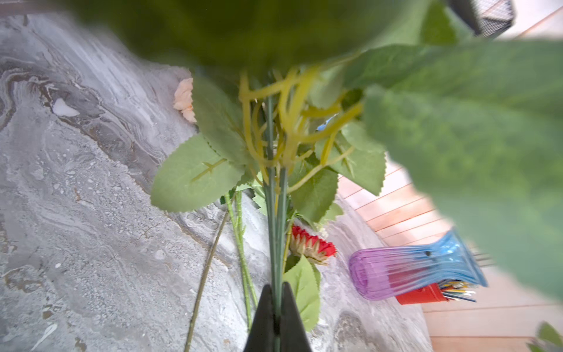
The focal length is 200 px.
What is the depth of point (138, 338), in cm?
18.0
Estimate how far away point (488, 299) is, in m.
0.644
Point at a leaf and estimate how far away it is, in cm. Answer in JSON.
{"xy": [300, 276], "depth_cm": 29.6}
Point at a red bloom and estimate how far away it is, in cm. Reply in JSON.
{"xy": [305, 245], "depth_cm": 32.0}
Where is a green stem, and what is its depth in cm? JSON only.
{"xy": [212, 252], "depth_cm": 25.5}
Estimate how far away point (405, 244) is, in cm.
75.5
